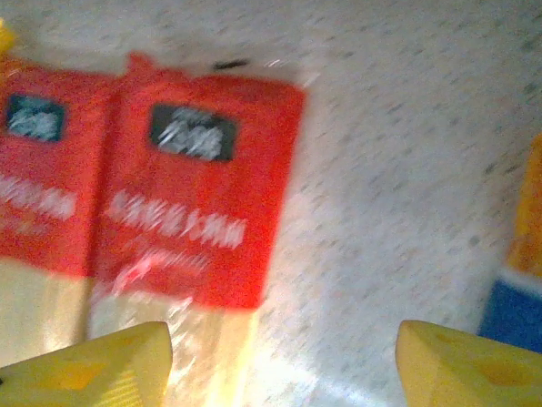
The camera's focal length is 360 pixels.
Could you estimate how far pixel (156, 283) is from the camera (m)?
0.159

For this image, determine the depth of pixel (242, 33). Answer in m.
0.178

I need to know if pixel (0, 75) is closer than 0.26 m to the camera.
yes

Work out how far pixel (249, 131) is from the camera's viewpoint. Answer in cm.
15.2

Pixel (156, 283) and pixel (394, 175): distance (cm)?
11.7

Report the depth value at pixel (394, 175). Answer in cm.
16.1

